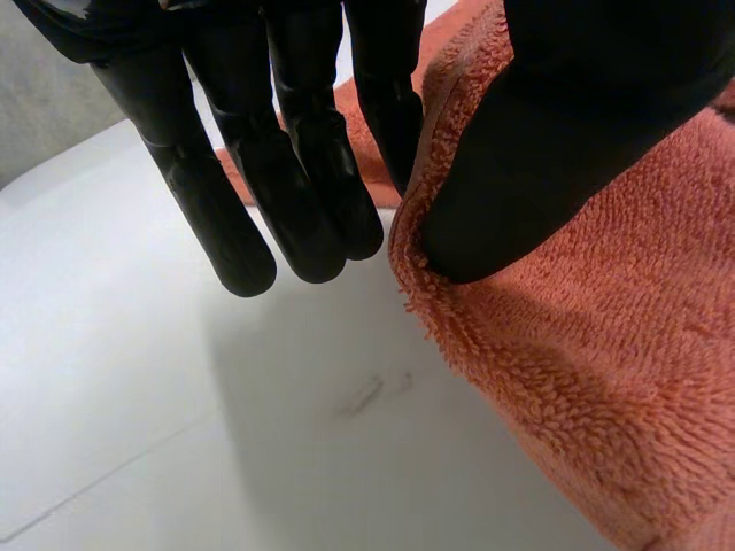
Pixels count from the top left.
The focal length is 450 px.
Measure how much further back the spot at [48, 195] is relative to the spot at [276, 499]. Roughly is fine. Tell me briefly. The spot at [48, 195] is 303 mm farther back.
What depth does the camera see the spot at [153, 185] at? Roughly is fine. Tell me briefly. Maybe 343 mm.
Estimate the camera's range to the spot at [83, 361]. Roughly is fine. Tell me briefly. About 209 mm from the camera.
